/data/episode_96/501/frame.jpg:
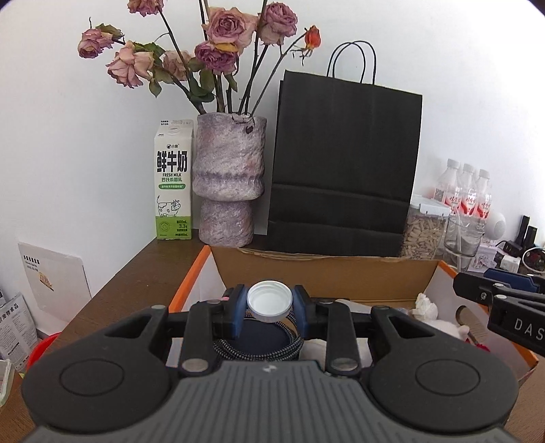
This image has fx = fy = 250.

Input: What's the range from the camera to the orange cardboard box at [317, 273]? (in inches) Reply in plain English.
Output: The camera is 12.4 in from the orange cardboard box at [317, 273].
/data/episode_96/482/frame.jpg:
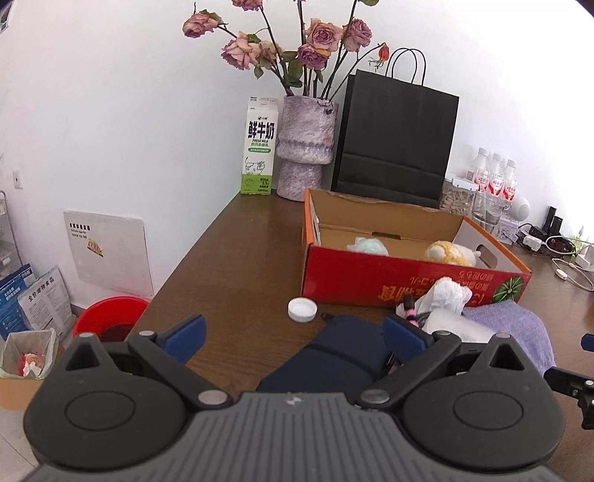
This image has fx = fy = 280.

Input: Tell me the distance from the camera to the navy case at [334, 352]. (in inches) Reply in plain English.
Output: About 7.9 in from the camera.
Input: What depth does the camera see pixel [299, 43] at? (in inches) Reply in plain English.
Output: I'd say 22.1 in.
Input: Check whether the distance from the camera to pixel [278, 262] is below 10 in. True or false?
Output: False.
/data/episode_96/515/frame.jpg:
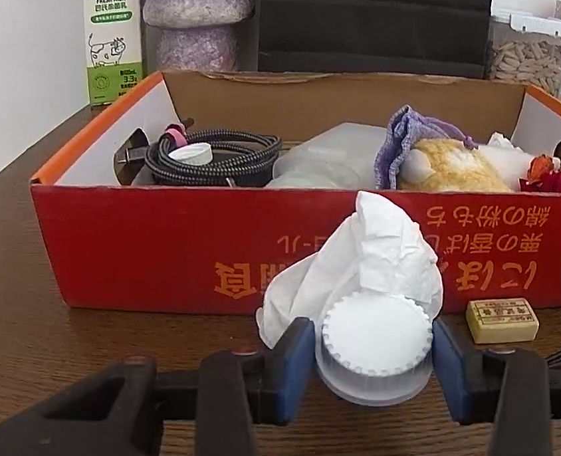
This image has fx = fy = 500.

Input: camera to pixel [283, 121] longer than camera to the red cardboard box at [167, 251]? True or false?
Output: True.
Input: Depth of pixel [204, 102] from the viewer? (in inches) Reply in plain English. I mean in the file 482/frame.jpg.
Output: Pixel [204, 102] sits about 25.3 in away.
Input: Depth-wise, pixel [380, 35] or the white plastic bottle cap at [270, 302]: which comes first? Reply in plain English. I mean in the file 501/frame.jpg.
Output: The white plastic bottle cap at [270, 302] is closer.
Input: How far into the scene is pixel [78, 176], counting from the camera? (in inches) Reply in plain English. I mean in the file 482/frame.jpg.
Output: It's about 29.5 in away.
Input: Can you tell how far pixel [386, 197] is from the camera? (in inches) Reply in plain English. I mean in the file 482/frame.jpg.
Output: Its depth is about 24.2 in.
